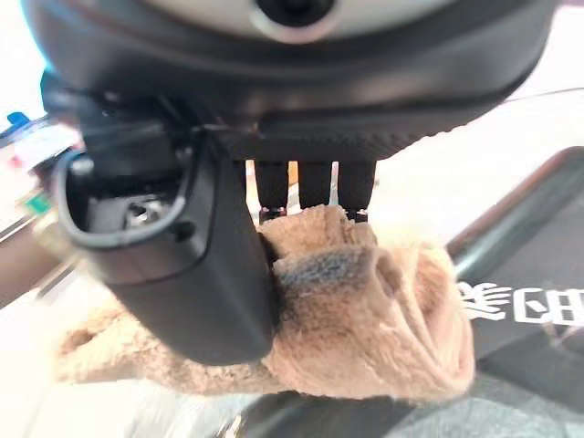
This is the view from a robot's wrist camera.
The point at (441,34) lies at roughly 4.5 centimetres from the camera.
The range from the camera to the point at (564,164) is 21.9 centimetres.
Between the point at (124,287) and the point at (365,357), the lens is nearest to the point at (124,287).
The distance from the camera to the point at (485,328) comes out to 15.3 centimetres.
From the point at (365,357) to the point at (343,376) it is 1.1 centimetres.
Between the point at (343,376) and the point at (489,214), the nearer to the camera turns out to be the point at (343,376).
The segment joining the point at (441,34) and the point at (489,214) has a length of 21.3 centimetres.
